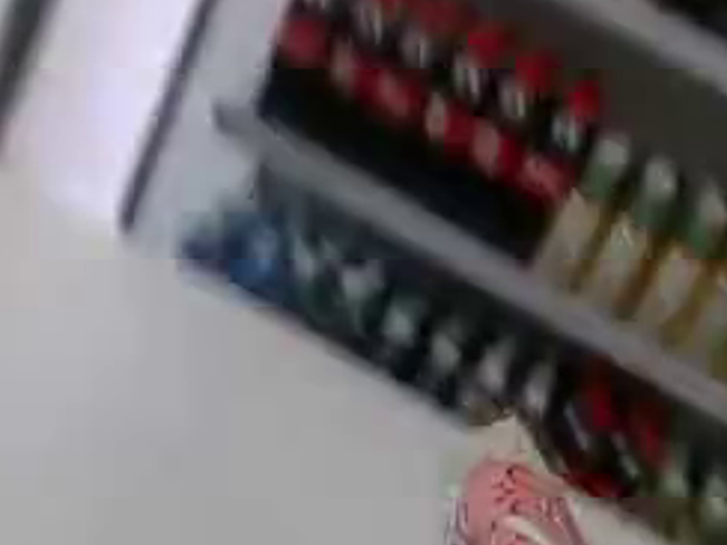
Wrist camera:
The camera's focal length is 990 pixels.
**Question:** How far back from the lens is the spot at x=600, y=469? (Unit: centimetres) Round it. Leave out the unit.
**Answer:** 128

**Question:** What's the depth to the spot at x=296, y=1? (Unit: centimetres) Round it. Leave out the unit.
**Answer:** 131

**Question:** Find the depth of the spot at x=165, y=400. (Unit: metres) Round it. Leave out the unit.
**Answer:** 0.48

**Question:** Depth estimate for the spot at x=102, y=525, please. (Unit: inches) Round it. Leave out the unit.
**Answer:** 15

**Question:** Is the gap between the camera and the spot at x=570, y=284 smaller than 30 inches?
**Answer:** No.

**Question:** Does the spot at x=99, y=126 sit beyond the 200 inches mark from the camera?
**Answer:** No.

